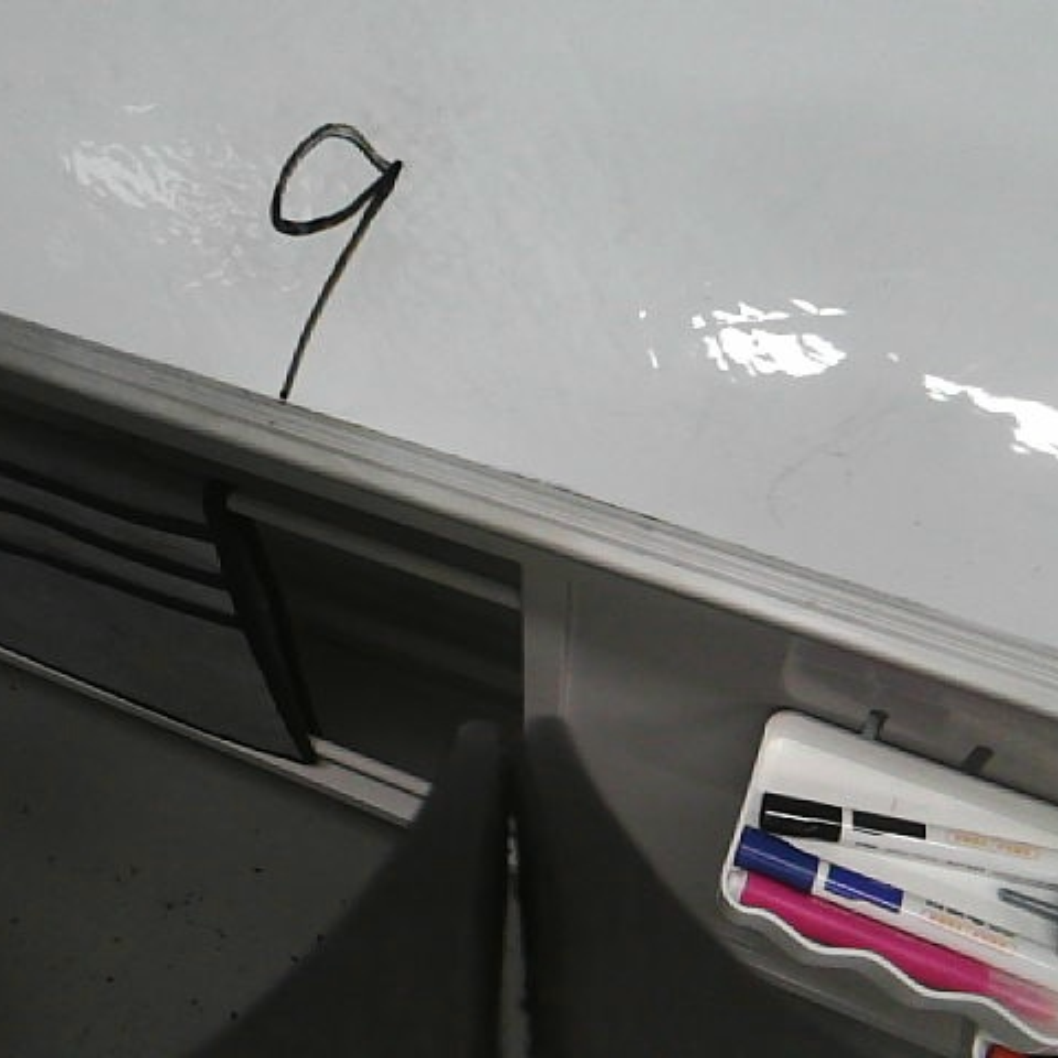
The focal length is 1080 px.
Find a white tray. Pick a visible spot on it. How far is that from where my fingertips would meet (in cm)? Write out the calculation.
Where the fingertips would meet: at (517, 798), depth ≈ 11.7 cm
White tray: at (801, 739), depth ≈ 44.6 cm
Ahead = object depth − fingertip depth = 44.6 − 11.7 = 32.9 cm
Right of the fingertips ≈ 11.9 cm
Down from the fingertips ≈ 6.4 cm
Straight-line distance = √(ahead² + right² + down²) = √(32.9² + 11.9² + 6.4²) = 35.6 cm
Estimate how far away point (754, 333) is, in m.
0.316
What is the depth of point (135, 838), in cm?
114.4
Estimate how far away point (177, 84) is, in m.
0.359
